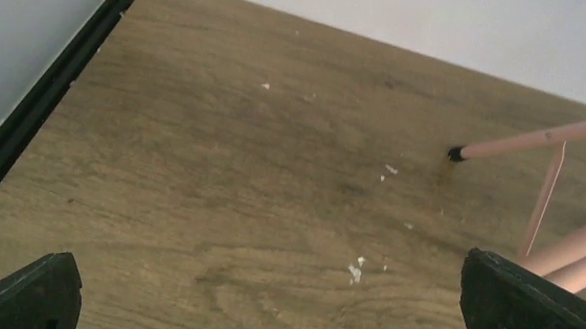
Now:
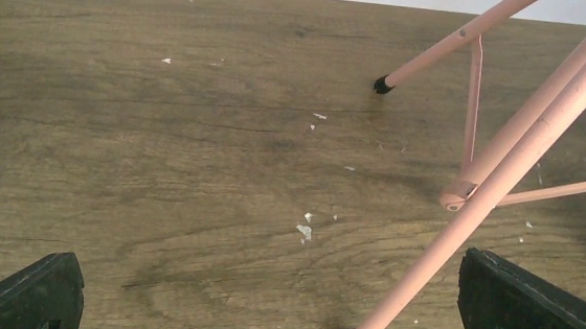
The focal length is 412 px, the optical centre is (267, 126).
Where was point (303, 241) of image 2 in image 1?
[352, 282]
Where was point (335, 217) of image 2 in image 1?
[385, 268]
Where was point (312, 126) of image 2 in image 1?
[382, 178]
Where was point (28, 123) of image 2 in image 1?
[144, 118]
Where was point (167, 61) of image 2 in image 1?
[266, 86]
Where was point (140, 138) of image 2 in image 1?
[231, 152]
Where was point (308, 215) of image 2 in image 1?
[361, 259]
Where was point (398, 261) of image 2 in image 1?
[433, 324]
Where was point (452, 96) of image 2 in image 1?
[524, 179]
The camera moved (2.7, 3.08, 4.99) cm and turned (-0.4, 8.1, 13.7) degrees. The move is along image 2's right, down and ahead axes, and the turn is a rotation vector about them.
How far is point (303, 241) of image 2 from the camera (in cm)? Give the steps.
Match in image 1: (352, 282)
Lens distortion: small
With the camera's turn undone = (352, 282) rotated by (0.4, -8.1, -13.7) degrees = (326, 258)
Parallax in x = 326 - 303 = 23 px
Pixels from centre = 326 - 267 = 59 px
Depth = (focal length · move right - pixels from centre · move ahead) / parallax = (412 · 2.7 - 59 · 4.99) / 23 = (1112.4 - 294.41) / 23 = 817.99 / 23 = 35.6 cm
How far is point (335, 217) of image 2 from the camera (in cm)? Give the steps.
Match in image 1: (385, 268)
Lens distortion: small
With the camera's turn undone = (385, 268) rotated by (0.4, -8.1, -13.7) degrees = (353, 236)
Parallax in y = 236 - 217 = 19 px
Pixels from centre = 236 - 126 = 110 px
Depth = (focal length · move down - pixels from centre · move ahead) / parallax = (412 · 3.08 - 110 · 4.99) / 19 = (1268.96 - 548.9) / 19 = 720.06 / 19 = 37.9 cm
